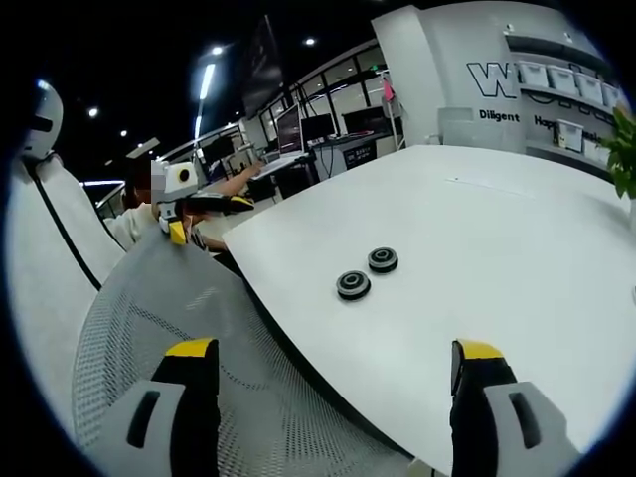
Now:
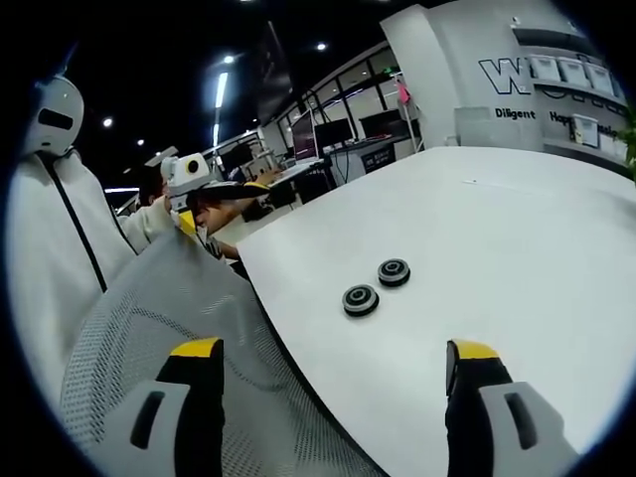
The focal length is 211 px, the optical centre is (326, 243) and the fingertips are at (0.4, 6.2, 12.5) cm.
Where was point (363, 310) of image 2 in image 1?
[356, 294]
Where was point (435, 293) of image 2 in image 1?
[423, 280]
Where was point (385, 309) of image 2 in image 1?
[376, 294]
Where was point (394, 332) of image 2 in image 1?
[386, 317]
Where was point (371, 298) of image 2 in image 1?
[363, 283]
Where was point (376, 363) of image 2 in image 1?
[371, 342]
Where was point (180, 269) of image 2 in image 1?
[168, 268]
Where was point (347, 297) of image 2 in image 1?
[341, 281]
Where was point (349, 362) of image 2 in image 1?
[346, 341]
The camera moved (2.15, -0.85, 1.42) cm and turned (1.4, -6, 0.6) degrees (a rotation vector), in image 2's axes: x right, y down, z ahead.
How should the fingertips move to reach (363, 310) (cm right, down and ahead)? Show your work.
Same point in image 1: (356, 294)
Lens distortion: small
With the camera's turn undone = (356, 294) rotated by (-1.4, 6, -0.6) degrees = (380, 300)
Shift in x = 380 - 363 = 17 px
Pixels from centre = 380 - 326 = 54 px
Depth = (focal length * move right - pixels from centre * move ahead) / shift = (211 * 2.15 - 54 * 1.42) / 17 = (453.65 - 76.68) / 17 = 376.97 / 17 = 22.2 cm
Right of the camera ~ 4.1 cm
Down from the camera ~ 7.4 cm
From the fingertips = (right, down, depth) - fingertips = (4.1, 7.4, 22.2) - (0.4, 6.2, 12.5) = (3.7, 1.2, 9.7) cm
Between the fingers? no
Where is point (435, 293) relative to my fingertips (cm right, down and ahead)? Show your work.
Same point in image 1: (423, 280)
Lens distortion: too large to triangulate
Depth ~ 22.5 cm
Right of the camera ~ 13.2 cm
Down from the camera ~ 6.0 cm
From the fingertips = (right, down, depth) - fingertips = (13.2, 6.0, 22.5) - (0.4, 6.2, 12.5) = (12.8, -0.2, 10.0) cm
Between the fingers? no
